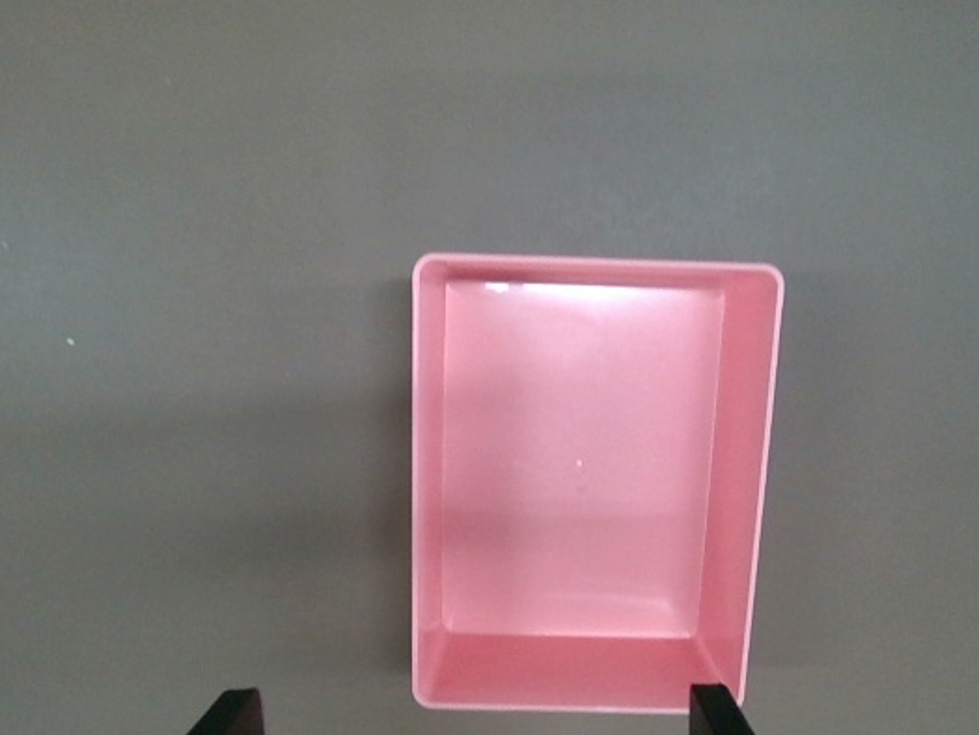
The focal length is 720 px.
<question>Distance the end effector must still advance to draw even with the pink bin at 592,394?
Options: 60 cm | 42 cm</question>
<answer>42 cm</answer>
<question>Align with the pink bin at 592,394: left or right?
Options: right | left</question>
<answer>right</answer>
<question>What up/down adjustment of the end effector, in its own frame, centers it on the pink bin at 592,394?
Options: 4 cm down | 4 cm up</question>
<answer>4 cm up</answer>
